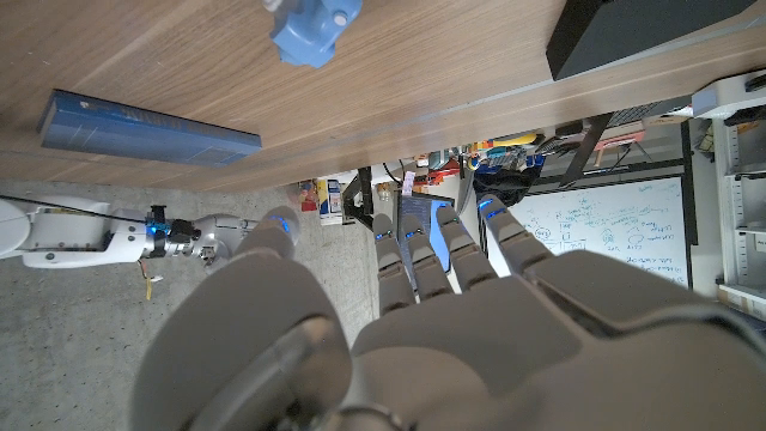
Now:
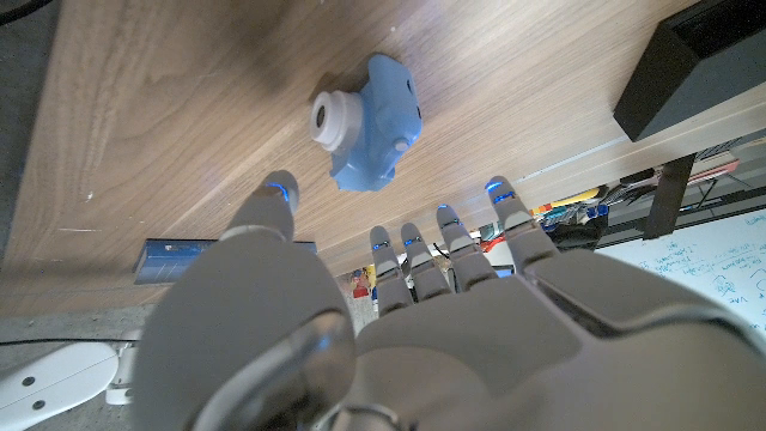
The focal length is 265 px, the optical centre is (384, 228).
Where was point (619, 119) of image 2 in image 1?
[549, 56]
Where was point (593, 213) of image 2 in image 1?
[530, 162]
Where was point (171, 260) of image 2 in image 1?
[89, 121]
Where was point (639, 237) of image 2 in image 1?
[561, 190]
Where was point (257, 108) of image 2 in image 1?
out of view
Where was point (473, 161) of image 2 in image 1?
[422, 71]
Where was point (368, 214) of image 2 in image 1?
[316, 113]
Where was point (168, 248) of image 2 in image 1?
[84, 105]
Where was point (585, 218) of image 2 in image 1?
[523, 166]
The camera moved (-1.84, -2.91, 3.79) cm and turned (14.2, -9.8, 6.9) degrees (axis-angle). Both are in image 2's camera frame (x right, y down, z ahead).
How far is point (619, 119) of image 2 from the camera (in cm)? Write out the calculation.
Same point in image 1: (549, 56)
Lens distortion: small, but non-square pixels can throw off triangulation
Depth ≈ 28.3 cm
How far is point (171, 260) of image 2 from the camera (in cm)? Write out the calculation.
Same point in image 1: (89, 121)
Lens distortion: small, but non-square pixels can throw off triangulation
Depth ≈ 35.5 cm
